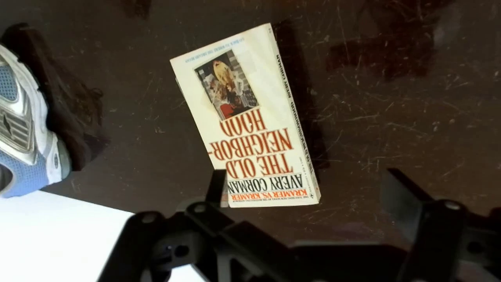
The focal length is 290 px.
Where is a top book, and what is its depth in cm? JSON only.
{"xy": [230, 73], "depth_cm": 27.0}
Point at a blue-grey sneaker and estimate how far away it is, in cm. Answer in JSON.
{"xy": [35, 163], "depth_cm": 46.2}
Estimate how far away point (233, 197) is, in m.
0.328
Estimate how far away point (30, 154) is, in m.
0.454
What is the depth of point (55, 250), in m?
0.721
